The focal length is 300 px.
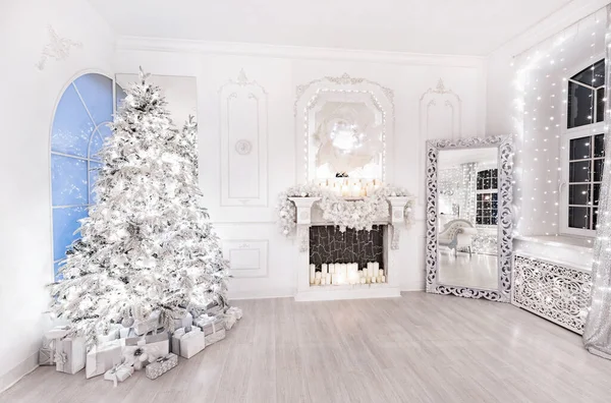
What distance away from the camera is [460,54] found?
4492 mm

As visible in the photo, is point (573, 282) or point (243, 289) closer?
point (573, 282)

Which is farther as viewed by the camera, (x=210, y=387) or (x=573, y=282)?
(x=573, y=282)

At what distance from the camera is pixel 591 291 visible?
112 inches

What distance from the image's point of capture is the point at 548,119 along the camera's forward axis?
12.8ft

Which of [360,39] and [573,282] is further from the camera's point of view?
[360,39]

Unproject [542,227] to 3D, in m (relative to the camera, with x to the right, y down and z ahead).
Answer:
(3.10, 0.34, 3.89)

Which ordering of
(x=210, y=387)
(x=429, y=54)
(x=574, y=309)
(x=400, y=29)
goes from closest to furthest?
1. (x=210, y=387)
2. (x=574, y=309)
3. (x=400, y=29)
4. (x=429, y=54)

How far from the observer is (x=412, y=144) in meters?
4.52

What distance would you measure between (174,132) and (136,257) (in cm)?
127

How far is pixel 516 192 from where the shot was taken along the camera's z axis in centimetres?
398

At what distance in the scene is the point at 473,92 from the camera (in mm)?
4629

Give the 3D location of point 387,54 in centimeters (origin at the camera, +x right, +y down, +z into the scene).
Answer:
(121, -217, 438)

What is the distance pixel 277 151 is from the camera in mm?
4258

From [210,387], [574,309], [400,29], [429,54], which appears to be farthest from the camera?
[429,54]

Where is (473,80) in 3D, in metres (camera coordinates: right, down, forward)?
(2.60, -1.87, 4.62)

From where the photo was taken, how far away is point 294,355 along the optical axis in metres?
2.69

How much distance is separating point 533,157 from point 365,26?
2745 millimetres

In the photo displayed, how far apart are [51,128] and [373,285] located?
13.4 ft

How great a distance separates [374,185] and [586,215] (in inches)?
99.5

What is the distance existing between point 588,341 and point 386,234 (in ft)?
7.60

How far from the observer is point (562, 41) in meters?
3.41

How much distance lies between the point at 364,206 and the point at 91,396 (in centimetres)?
332
